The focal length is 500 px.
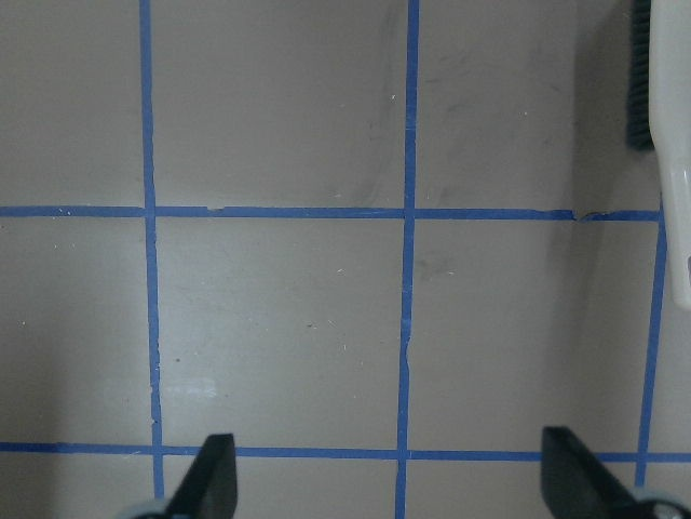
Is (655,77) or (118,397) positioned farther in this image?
(118,397)

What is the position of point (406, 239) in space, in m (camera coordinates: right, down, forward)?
(0.056, -0.021, 0.473)

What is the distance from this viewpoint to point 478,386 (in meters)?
0.489

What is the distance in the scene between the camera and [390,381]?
489 mm

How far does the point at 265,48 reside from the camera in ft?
1.490

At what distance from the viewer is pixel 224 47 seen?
455 mm

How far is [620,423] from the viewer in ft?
1.609

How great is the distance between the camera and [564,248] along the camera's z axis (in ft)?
1.545

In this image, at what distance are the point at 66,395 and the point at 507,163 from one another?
1.587ft

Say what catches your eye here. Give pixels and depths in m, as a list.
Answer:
- beige brush [669,141]: 0.407 m

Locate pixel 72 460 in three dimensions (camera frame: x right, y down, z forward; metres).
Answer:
(-0.278, 0.201, 0.505)

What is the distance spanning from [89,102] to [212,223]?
6.21 inches

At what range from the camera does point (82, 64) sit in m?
0.458

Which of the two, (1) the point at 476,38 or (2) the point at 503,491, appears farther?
(2) the point at 503,491

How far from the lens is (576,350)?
0.483 m

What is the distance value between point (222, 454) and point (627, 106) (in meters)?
0.473

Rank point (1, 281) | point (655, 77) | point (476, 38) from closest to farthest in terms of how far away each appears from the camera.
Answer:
point (655, 77) < point (476, 38) < point (1, 281)

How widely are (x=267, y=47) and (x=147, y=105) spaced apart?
123 mm
